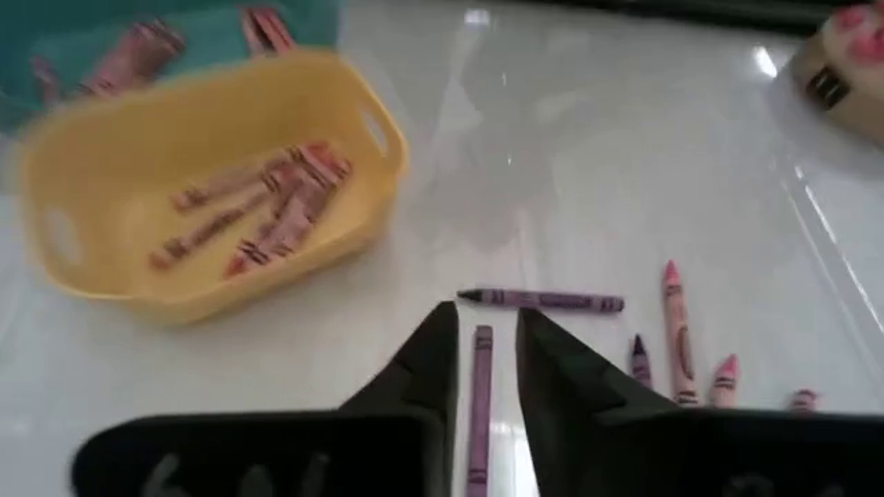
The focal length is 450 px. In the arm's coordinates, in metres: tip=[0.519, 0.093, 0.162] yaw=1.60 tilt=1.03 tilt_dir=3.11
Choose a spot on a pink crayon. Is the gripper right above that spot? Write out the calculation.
Pink crayon: pixel (723, 395)
Going straight down, the gripper lands at: (444, 451)
Gap right in the image ≈ 0.145 m
Gap up in the image ≈ 0.029 m
Image right, in the arm's axes = (cos(yaw), sin(yaw)) = (cos(1.60), sin(1.60)) = (-0.029, 1.000)
Image up, in the arm's axes = (-sin(yaw), cos(yaw)) = (-1.000, -0.029)
Move = gap right * image right + gap up * image up = 0.145 * (-0.029, 1.000) + 0.029 * (-1.000, -0.029) = (-0.033, 0.144) m
Target = tip + move = (0.519, 0.093) + (-0.033, 0.144) = (0.486, 0.237) m
Distance to move = sqrt((-0.033)^2 + 0.144^2) = 0.148 m
Lined up (within 0.02 m)? 0.148 >= 0.02, so no
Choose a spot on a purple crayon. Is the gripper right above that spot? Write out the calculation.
Purple crayon: pixel (486, 296)
Going straight down, the gripper lands at: (444, 451)
Gap right in the image ≈ 0.022 m
Gap up in the image ≈ 0.078 m
Image right, in the arm's axes = (cos(yaw), sin(yaw)) = (cos(1.60), sin(1.60)) = (-0.029, 1.000)
Image up, in the arm's axes = (-sin(yaw), cos(yaw)) = (-1.000, -0.029)
Move = gap right * image right + gap up * image up = 0.022 * (-0.029, 1.000) + 0.078 * (-1.000, -0.029) = (-0.079, 0.020) m
Target = tip + move = (0.519, 0.093) + (-0.079, 0.020) = (0.440, 0.113) m
Distance to move = sqrt((-0.079)^2 + 0.020^2) = 0.081 m
Lined up (within 0.02 m)? 0.081 >= 0.02, so no
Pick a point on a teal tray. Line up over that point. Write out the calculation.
Teal tray: pixel (65, 32)
Going straight down, the gripper lands at: (444, 451)
Gap right in the image ≈ -0.253 m
Gap up in the image ≈ 0.236 m
Image right, in the arm's axes = (cos(yaw), sin(yaw)) = (cos(1.60), sin(1.60)) = (-0.029, 1.000)
Image up, in the arm's axes = (-sin(yaw), cos(yaw)) = (-1.000, -0.029)
Move = gap right * image right + gap up * image up = -0.253 * (-0.029, 1.000) + 0.236 * (-1.000, -0.029) = (-0.229, -0.260) m
Target = tip + move = (0.519, 0.093) + (-0.229, -0.260) = (0.290, -0.167) m
Distance to move = sqrt((-0.229)^2 + (-0.260)^2) = 0.346 m
Lined up to begin with (within 0.02 m)? 0.346 >= 0.02, so no
